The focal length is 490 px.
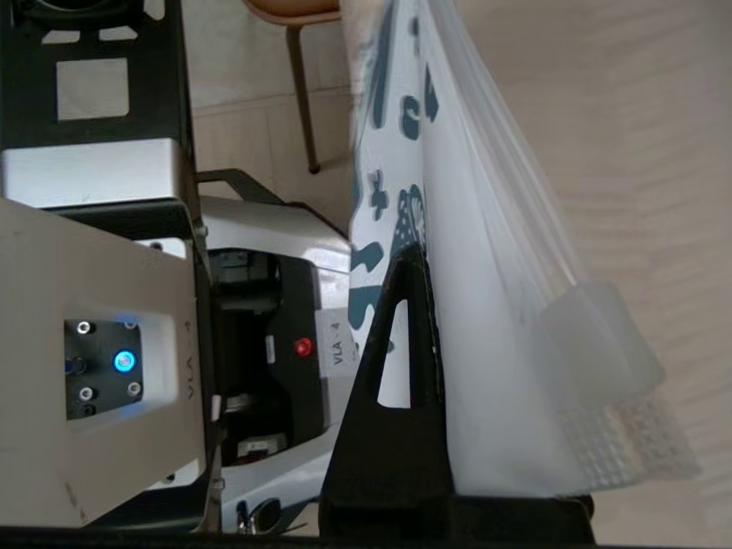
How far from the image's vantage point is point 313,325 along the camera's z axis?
2.545ft

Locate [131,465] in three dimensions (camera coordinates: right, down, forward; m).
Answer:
(-0.134, 0.109, 0.285)

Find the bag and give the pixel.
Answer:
(492,321)

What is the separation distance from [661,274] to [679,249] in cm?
1.6

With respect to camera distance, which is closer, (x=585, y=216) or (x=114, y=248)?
(x=585, y=216)

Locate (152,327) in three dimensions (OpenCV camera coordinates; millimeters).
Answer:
(-158, 39, 371)

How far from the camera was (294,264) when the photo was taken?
2.621ft

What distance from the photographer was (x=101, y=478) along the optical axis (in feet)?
0.813

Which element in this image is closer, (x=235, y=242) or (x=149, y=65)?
(x=149, y=65)

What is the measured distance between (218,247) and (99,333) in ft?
1.276

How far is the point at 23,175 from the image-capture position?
0.415 m

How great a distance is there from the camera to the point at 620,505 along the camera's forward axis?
22.1 cm

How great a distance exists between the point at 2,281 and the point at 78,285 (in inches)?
2.12

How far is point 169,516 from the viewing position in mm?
380

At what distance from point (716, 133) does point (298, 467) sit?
66.9 cm

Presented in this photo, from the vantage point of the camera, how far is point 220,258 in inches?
32.60

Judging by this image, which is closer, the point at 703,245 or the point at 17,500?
the point at 17,500

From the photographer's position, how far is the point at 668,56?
10.07 inches
